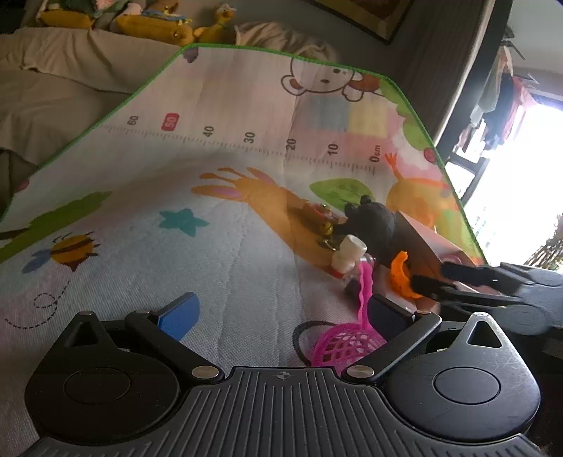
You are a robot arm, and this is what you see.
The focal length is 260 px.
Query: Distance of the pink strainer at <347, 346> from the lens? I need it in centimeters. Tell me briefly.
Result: Estimated at 17.6 centimeters.
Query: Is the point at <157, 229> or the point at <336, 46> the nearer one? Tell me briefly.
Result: The point at <157, 229> is closer to the camera.
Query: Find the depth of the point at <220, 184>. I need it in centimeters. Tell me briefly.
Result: Its depth is about 32.9 centimeters.
